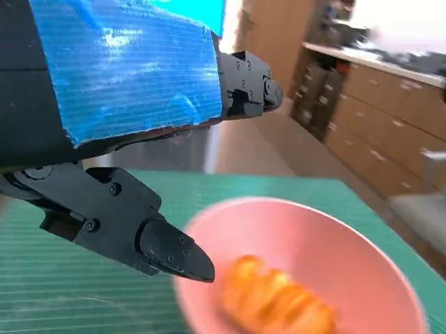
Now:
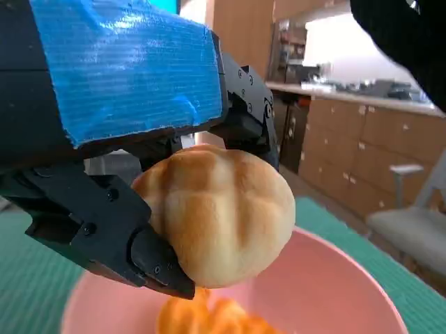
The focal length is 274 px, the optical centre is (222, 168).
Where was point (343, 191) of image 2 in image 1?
[368, 166]
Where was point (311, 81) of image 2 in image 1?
[355, 46]
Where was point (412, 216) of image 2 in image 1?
[437, 203]
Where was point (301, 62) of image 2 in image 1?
[347, 22]
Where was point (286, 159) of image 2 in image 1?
[314, 127]
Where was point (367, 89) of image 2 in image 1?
[416, 62]
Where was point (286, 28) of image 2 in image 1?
out of view
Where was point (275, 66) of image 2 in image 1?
[317, 24]
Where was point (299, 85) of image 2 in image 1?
[341, 48]
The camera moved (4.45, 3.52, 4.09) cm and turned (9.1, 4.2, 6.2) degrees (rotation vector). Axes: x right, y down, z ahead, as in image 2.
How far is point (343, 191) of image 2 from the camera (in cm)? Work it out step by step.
Match in image 1: (368, 166)
Lens distortion: small
Without the rotation = (368, 166) rotated by (-9.1, -4.2, -6.2) degrees = (345, 195)
Disparity in y = 195 - 191 = 4 px, too small to triangulate
Depth by eye ~ 214.2 cm
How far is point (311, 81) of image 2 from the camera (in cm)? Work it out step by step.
Match in image 1: (355, 46)
Lens distortion: small
Without the rotation = (355, 46) rotated by (-9.1, -4.2, -6.2) degrees = (314, 87)
Disparity in y = 87 - 81 = 6 px, too small to triangulate
Depth by eye ~ 299.7 cm
